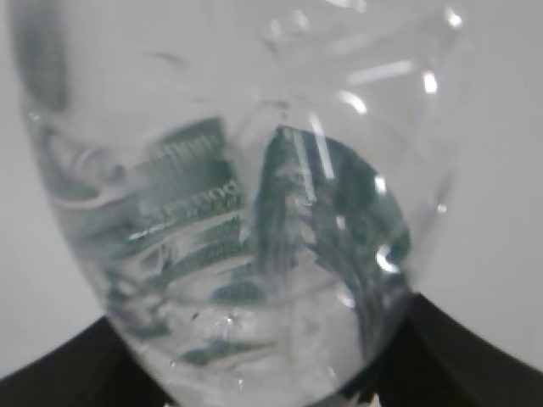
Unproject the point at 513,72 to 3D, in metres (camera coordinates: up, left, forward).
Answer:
(0.085, -0.176, 0.307)

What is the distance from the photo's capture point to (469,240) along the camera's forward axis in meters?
0.31

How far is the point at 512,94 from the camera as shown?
1.004 ft

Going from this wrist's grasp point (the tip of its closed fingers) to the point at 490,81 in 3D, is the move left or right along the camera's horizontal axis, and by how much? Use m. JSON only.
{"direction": "right", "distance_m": 0.161}

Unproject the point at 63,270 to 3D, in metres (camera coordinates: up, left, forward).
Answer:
(-0.066, 0.168, 0.336)

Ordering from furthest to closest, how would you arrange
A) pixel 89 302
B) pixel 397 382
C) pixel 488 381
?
pixel 89 302 → pixel 397 382 → pixel 488 381

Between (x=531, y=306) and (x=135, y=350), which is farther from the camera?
(x=531, y=306)

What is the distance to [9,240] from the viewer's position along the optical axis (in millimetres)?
280

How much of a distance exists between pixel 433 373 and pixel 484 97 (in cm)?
28.8

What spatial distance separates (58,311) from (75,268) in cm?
4.0

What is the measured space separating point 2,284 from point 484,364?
290mm

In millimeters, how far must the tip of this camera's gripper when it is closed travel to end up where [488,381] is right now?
66

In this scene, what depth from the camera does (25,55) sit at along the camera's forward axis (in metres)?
0.30

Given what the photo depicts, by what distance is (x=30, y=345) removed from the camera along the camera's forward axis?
28.9 cm

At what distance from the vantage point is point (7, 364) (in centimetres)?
26.4

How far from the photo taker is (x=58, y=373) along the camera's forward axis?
6.7 centimetres

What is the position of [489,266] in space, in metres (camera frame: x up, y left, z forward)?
(-0.057, -0.157, 0.305)

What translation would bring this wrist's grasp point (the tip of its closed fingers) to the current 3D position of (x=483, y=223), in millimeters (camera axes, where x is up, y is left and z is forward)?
(0, -154, 186)

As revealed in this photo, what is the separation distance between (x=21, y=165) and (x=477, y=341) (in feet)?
1.03

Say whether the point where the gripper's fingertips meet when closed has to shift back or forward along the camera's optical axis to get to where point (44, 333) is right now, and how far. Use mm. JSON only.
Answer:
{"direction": "forward", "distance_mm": 184}

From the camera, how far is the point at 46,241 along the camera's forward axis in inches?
12.52

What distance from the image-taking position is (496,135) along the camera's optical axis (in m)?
0.31

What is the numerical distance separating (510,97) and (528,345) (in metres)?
0.18

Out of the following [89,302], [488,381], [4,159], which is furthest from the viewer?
[89,302]

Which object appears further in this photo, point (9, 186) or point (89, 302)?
point (89, 302)

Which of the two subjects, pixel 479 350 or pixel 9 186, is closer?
pixel 479 350

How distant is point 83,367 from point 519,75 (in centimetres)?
33.7
